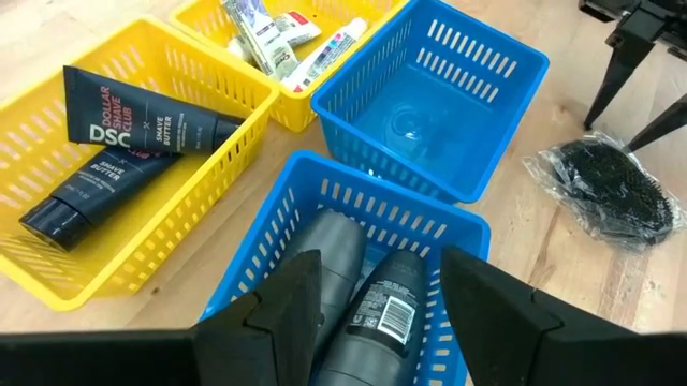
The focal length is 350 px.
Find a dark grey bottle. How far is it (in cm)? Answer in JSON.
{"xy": [373, 353], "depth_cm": 15.8}
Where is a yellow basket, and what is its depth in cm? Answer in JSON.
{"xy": [148, 55], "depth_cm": 22.9}
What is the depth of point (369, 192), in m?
0.18
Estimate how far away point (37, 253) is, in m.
0.17
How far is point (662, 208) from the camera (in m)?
0.26
